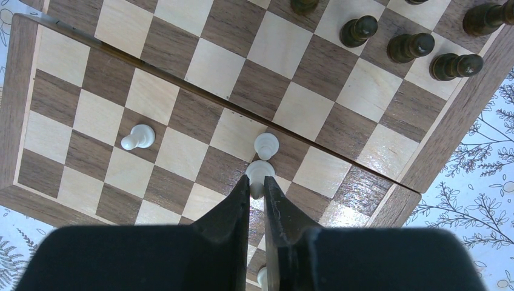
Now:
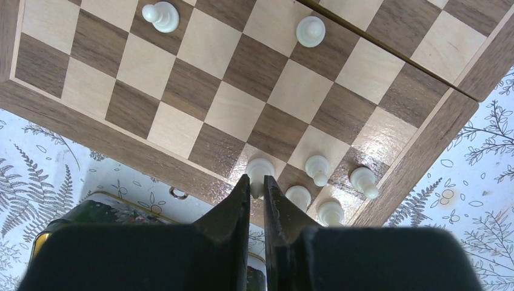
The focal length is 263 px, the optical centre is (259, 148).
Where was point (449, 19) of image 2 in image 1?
[385, 130]
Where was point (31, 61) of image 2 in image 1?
[31, 170]
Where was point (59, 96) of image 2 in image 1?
[55, 197]
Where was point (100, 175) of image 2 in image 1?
hidden
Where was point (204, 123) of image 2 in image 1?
[182, 216]
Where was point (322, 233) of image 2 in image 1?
on the gripper
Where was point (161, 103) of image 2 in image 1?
[144, 201]
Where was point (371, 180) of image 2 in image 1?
hidden
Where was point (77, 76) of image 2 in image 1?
[70, 180]
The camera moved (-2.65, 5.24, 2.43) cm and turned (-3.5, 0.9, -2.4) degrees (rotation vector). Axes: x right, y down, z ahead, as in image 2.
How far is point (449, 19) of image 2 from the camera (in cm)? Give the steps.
Same point in image 1: (385, 130)
Lens distortion: small
Without the rotation = (385, 130) rotated by (3.5, -0.9, 2.4) degrees = (382, 119)
Parallax in y = 119 − 19 = 100 px
Pixels from centre = 119 − 148 = -29 px
Depth = (focal length × move down − pixels from centre × move ahead) / parallax = (263 × 5.24 − (-29) × 2.43) / 100 = (1378.12 − (-70.47)) / 100 = 1448.59 / 100 = 14.5 cm
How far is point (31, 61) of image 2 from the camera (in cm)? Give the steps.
Same point in image 1: (31, 170)
Lens distortion: small
Without the rotation = (31, 170) rotated by (3.5, -0.9, 2.4) degrees = (24, 144)
Parallax in y = 144 − 61 = 83 px
Pixels from centre = 144 − 148 = -4 px
Depth = (focal length × move down − pixels from centre × move ahead) / parallax = (263 × 5.24 − (-4) × 2.43) / 83 = (1378.12 − (-9.72)) / 83 = 1387.84 / 83 = 16.7 cm
